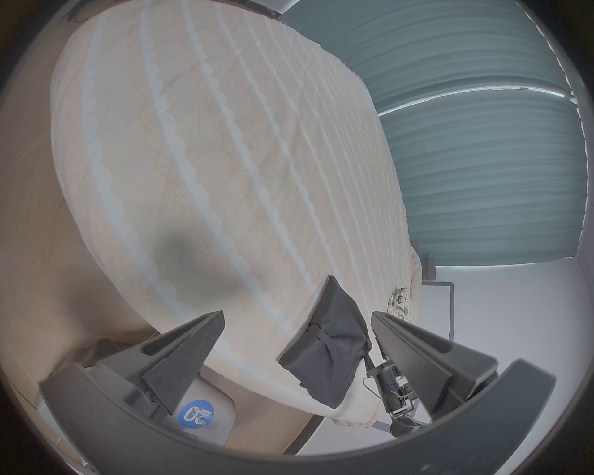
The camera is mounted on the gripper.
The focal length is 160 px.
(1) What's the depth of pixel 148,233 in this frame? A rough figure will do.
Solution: 11 cm
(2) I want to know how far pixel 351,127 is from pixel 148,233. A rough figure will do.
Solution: 59 cm
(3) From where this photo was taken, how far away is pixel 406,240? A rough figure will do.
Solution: 111 cm
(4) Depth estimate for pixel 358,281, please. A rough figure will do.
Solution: 40 cm
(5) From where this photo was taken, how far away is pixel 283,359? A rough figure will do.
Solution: 19 cm
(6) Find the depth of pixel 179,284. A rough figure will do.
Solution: 12 cm
